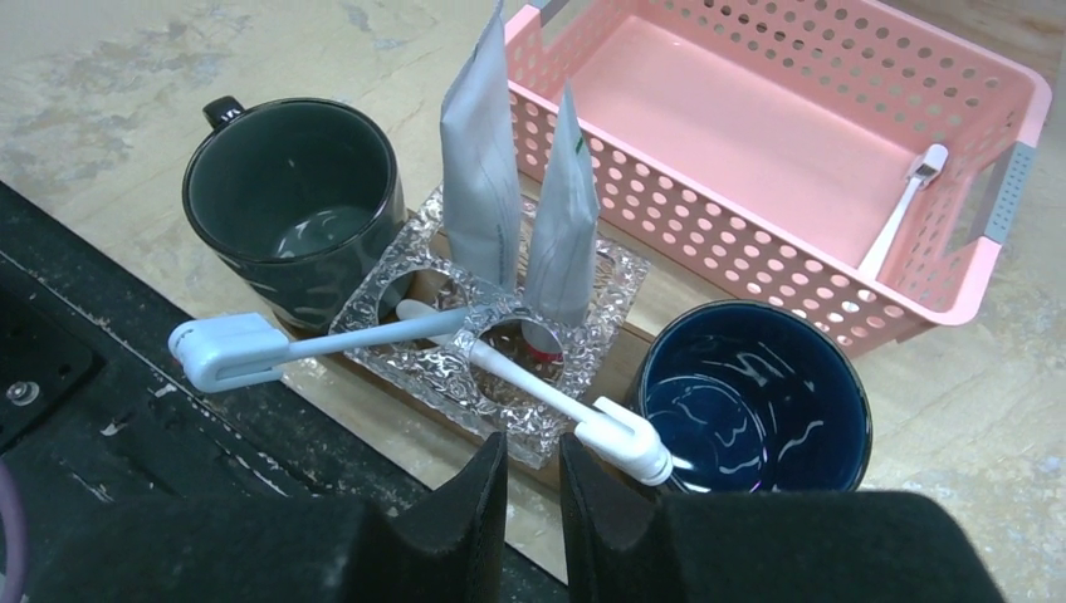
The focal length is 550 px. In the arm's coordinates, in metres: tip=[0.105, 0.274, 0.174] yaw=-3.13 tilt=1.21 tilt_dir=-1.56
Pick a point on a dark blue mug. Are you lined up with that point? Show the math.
Dark blue mug: pixel (746, 390)
Going straight down, the gripper lands at: (531, 515)
Offset right in the image: about 0.106 m
Offset up in the image: about 0.052 m
Image right, in the arm's axes = (cos(yaw), sin(yaw)) = (cos(-3.13), sin(-3.13)) = (-1.000, -0.012)
Image up, in the arm's axes = (-sin(yaw), cos(yaw)) = (0.012, -1.000)
Move = offset right * image right + offset up * image up = 0.106 * (-1.000, -0.012) + 0.052 * (0.012, -1.000) = (-0.105, -0.053) m
New position = tip + move = (0.105, 0.274) + (-0.105, -0.053) = (0.000, 0.221) m
Distance to move = sqrt((-0.105)^2 + (-0.053)^2) = 0.118 m
Lined up (within 0.02 m)? 0.118 >= 0.02, so no
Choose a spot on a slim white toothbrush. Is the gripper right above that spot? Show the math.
Slim white toothbrush: pixel (927, 166)
Going straight down, the gripper lands at: (531, 515)
Offset right in the image: about 0.278 m
Offset up in the image: about 0.226 m
Image right, in the arm's axes = (cos(yaw), sin(yaw)) = (cos(-3.13), sin(-3.13)) = (-1.000, -0.012)
Image up, in the arm's axes = (-sin(yaw), cos(yaw)) = (0.012, -1.000)
Move = offset right * image right + offset up * image up = 0.278 * (-1.000, -0.012) + 0.226 * (0.012, -1.000) = (-0.275, -0.229) m
New position = tip + move = (0.105, 0.274) + (-0.275, -0.229) = (-0.170, 0.045) m
Distance to move = sqrt((-0.275)^2 + (-0.229)^2) = 0.358 m
Lined up (within 0.02 m)? 0.358 >= 0.02, so no
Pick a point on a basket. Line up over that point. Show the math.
Basket: pixel (764, 107)
Going straight down, the gripper lands at: (531, 515)
Offset right in the image: about 0.180 m
Offset up in the image: about 0.295 m
Image right, in the arm's axes = (cos(yaw), sin(yaw)) = (cos(-3.13), sin(-3.13)) = (-1.000, -0.012)
Image up, in the arm's axes = (-sin(yaw), cos(yaw)) = (0.012, -1.000)
Move = offset right * image right + offset up * image up = 0.180 * (-1.000, -0.012) + 0.295 * (0.012, -1.000) = (-0.176, -0.297) m
New position = tip + move = (0.105, 0.274) + (-0.176, -0.297) = (-0.071, -0.023) m
Distance to move = sqrt((-0.176)^2 + (-0.297)^2) = 0.345 m
Lined up before the move (within 0.02 m)? 0.345 >= 0.02, so no
